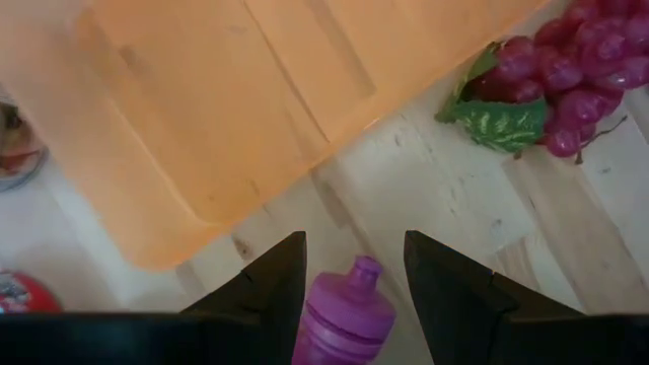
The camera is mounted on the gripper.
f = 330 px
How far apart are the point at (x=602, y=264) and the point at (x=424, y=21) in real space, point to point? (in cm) 19.2 cm
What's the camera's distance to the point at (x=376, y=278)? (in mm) 172 mm
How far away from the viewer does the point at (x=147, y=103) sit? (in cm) 21.3 cm
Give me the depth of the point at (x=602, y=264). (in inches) 8.2 in
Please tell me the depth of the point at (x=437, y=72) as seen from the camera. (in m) 0.207 m
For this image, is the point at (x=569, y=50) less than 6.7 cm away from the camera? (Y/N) N
